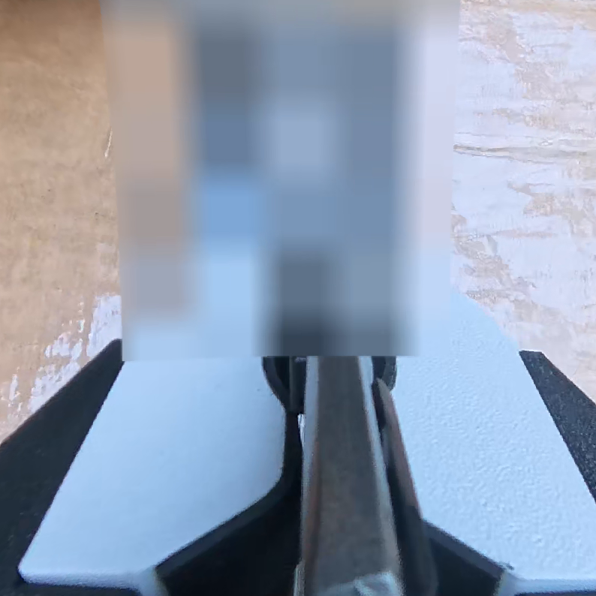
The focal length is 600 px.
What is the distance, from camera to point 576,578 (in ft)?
0.202

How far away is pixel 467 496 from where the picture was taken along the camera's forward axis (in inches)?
2.76

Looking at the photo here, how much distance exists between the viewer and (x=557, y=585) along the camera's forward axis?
0.200 feet

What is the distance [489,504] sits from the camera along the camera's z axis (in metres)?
0.069

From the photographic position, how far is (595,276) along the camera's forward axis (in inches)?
6.69

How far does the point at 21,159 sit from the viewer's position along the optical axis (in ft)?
0.568
